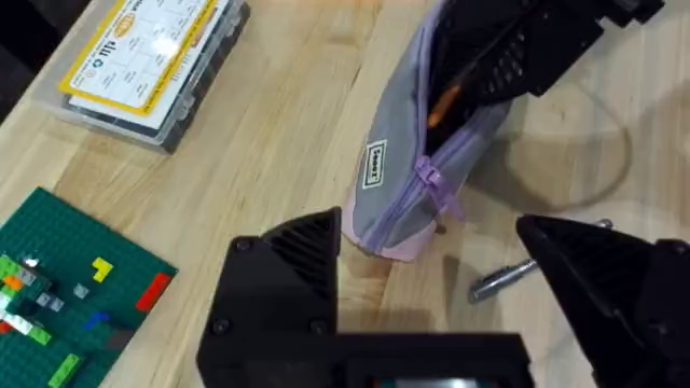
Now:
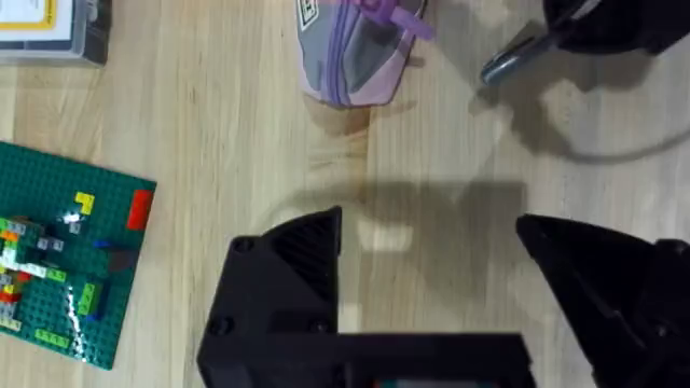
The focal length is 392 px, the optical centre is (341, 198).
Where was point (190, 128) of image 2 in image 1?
[228, 230]
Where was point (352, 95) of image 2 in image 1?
[385, 249]
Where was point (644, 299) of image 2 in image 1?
on the gripper
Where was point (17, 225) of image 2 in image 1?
[27, 274]
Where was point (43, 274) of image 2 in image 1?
[27, 331]
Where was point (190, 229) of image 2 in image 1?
[195, 324]
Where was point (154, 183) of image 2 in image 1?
[176, 270]
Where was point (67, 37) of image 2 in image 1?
[156, 127]
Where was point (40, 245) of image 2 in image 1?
[40, 300]
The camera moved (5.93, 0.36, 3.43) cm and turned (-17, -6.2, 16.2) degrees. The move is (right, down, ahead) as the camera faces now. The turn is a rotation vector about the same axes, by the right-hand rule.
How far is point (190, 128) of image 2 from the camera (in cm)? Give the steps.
Match in image 1: (228, 230)
Lens distortion: small
Corrected for the turn = (228, 230) rotated by (17, 6.2, -16.2) degrees = (268, 139)
Parallax in x = 268 - 190 = 78 px
Pixels from centre = 268 - 341 = -73 px
Depth = (focal length * move right - pixels from centre * move ahead) / parallax = (392 * 5.93 - (-73) * 3.43) / 78 = (2324.56 - (-250.39)) / 78 = 2574.95 / 78 = 33.0 cm
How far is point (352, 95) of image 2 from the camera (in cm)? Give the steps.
Match in image 1: (385, 249)
Lens distortion: small
Corrected for the turn = (385, 249) rotated by (17, 6.2, -16.2) degrees = (425, 112)
Parallax in x = 425 - 352 = 73 px
Pixels from centre = 425 - 341 = 84 px
Depth = (focal length * move right - pixels from centre * move ahead) / parallax = (392 * 5.93 - 84 * 3.43) / 73 = (2324.56 - 288.12) / 73 = 2036.44 / 73 = 27.9 cm
